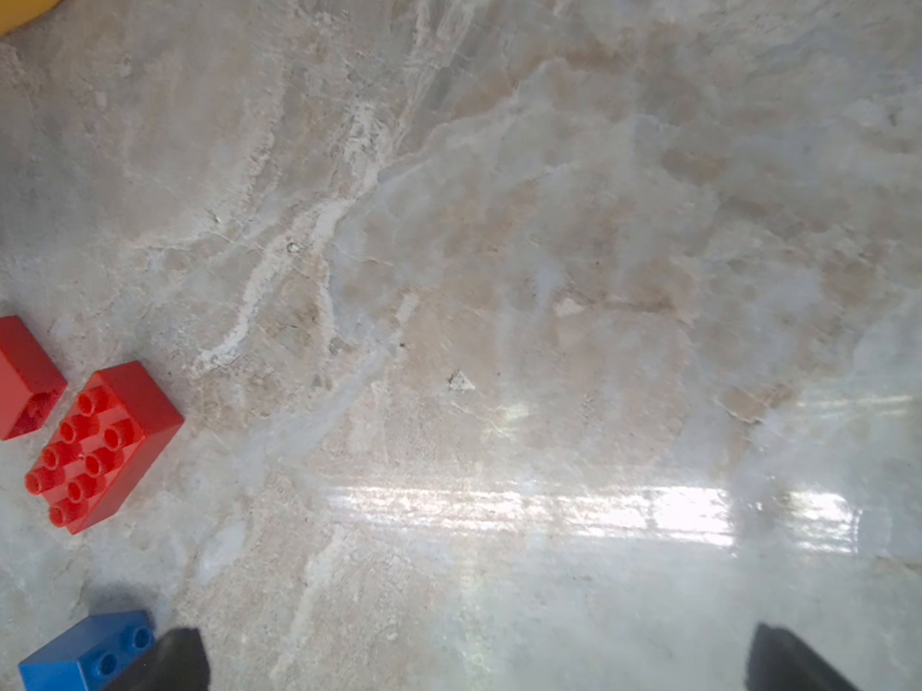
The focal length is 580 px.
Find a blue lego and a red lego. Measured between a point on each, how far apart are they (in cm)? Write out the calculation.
Blue lego: pixel (102, 644), depth: about 23.7 cm
Red lego: pixel (124, 420), depth: about 21.6 cm
Difference in the image plane: about 9.2 cm
Depth difference = 23.7 - 21.6 = 2.1 cm
Total distance = sqrt(difference in the image plane^2 + depth difference^2) = sqrt(9.2^2 + 2.1^2) = 9.4 cm
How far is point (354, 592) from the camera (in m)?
0.217
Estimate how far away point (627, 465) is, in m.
0.177
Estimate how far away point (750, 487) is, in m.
0.166
